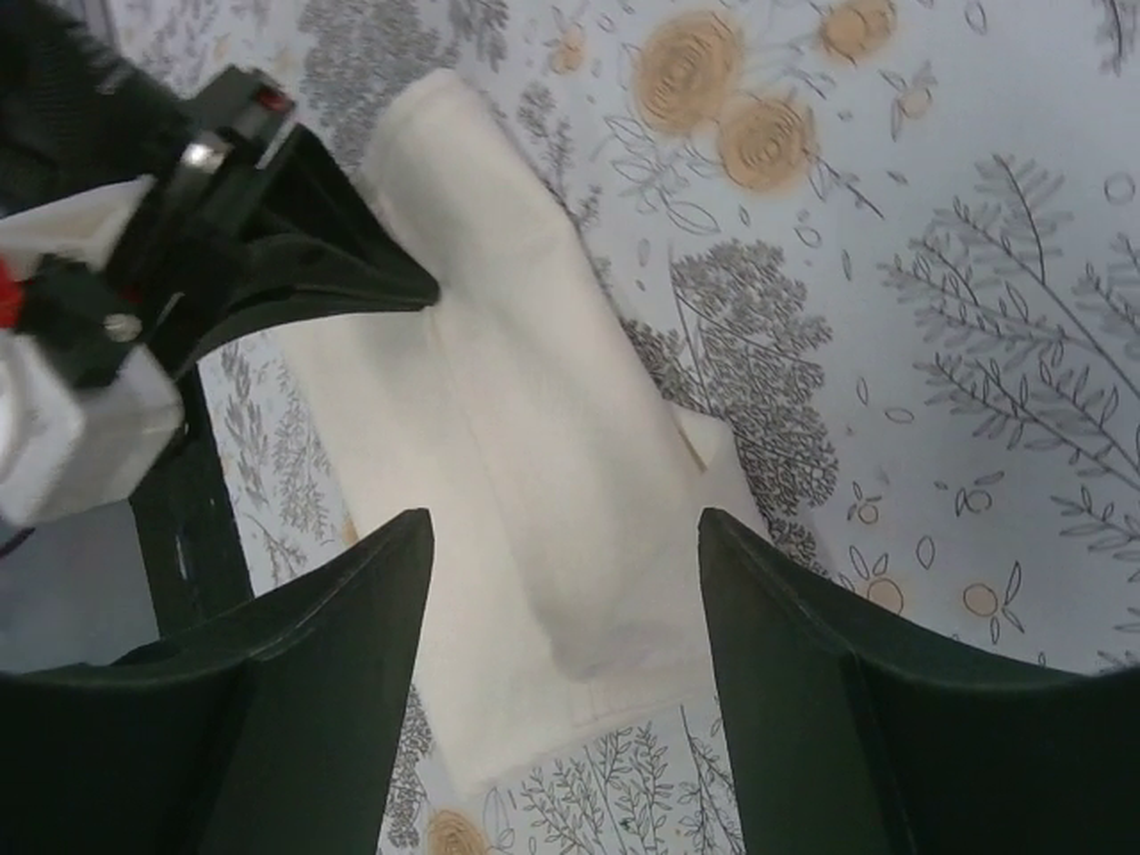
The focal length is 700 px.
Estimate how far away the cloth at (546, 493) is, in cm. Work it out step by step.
Real size ≈ 25.9 cm
Opposite edges: (394, 103), (635, 718)
Size in the image = √((635 - 394)² + (718 - 103)²) = 661 px
Depth = focal length × real size / size in the image = 700 × 25.9 / 661 = 27.4 cm
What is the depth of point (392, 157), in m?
0.292
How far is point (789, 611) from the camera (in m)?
0.090
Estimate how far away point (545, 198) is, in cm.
26.4
